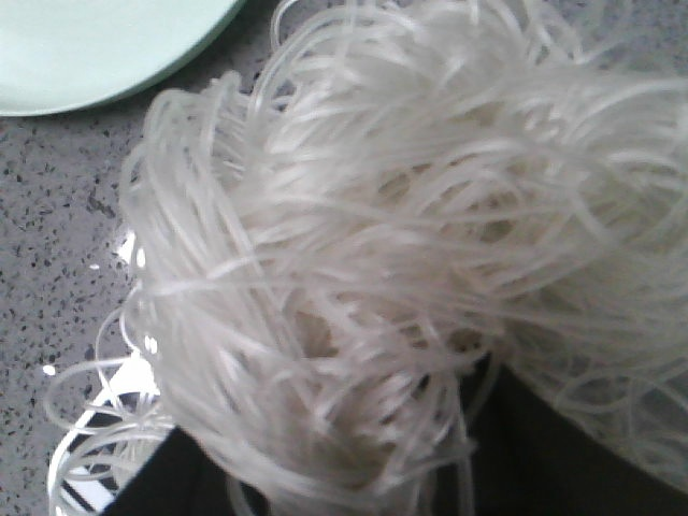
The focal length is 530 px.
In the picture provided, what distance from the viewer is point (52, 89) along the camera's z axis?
194mm

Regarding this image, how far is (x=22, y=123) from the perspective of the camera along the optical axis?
0.658ft

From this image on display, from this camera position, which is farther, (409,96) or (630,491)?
(409,96)

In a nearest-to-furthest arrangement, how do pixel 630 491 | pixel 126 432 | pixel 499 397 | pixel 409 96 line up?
1. pixel 630 491
2. pixel 499 397
3. pixel 409 96
4. pixel 126 432

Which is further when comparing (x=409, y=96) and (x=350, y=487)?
(x=409, y=96)

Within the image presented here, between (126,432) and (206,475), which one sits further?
(126,432)

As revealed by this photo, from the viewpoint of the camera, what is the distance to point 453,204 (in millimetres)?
106

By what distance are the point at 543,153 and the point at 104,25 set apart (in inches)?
6.57

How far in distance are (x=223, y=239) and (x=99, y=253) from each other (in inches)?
4.58

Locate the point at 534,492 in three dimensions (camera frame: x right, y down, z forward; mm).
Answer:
(27, 34, 73)

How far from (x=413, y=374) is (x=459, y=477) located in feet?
0.06

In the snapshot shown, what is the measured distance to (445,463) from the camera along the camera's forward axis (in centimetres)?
8.2

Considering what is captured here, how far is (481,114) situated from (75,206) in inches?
5.92

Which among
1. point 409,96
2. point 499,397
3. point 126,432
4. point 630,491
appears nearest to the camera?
point 630,491

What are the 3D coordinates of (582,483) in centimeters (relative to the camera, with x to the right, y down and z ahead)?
(3.0, 3.0, 6.7)

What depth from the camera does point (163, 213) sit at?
0.10 meters

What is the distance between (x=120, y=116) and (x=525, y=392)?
0.566 ft

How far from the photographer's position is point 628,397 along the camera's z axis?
13.9cm

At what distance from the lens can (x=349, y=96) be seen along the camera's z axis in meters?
0.12

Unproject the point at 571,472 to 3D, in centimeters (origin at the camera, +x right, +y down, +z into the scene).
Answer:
(3.0, 2.9, 6.9)

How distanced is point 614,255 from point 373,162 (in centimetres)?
6.0

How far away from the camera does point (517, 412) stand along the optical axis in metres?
0.08

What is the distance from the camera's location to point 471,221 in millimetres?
106
